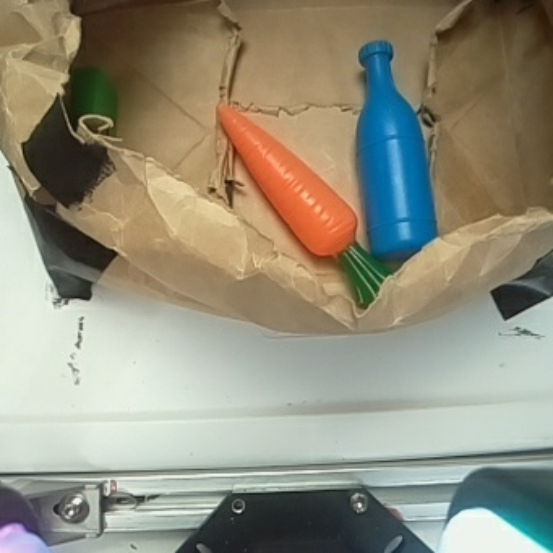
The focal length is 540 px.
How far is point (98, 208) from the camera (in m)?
0.183
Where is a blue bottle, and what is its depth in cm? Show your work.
Position in the image: (390, 137)
Opposite edges: (358, 154), (424, 146)
Span in the image = √((424 - 358)² + (154 - 146)²) = 66 px
Physical span ≈ 3.1 cm
Depth = focal length × physical span / span in the image = 540 × 3.1 / 66 = 25.4 cm
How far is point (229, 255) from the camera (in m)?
0.168
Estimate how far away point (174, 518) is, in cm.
27.8
